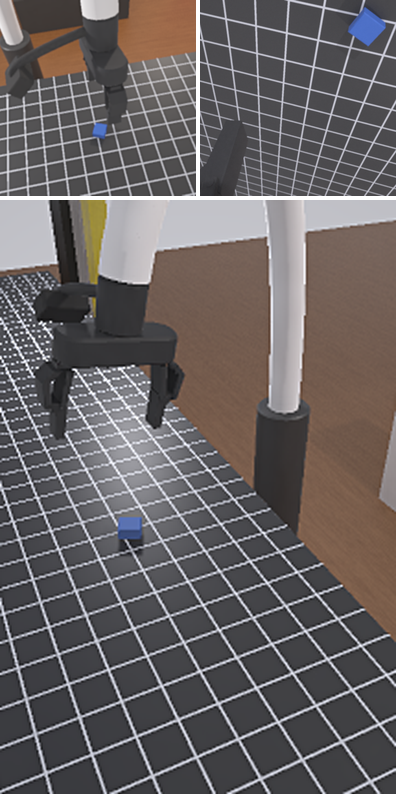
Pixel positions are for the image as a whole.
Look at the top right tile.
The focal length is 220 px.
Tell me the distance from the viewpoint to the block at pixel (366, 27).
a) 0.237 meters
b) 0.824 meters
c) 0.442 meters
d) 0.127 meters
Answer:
a)
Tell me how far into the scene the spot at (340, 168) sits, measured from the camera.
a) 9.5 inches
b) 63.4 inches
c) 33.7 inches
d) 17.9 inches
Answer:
d)
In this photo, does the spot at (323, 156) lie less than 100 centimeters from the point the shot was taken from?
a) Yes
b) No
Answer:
a)
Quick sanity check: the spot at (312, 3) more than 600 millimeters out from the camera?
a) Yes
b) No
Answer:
b)
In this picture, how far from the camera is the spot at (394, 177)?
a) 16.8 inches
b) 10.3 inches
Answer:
a)
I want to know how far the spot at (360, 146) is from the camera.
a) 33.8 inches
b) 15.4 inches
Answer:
b)
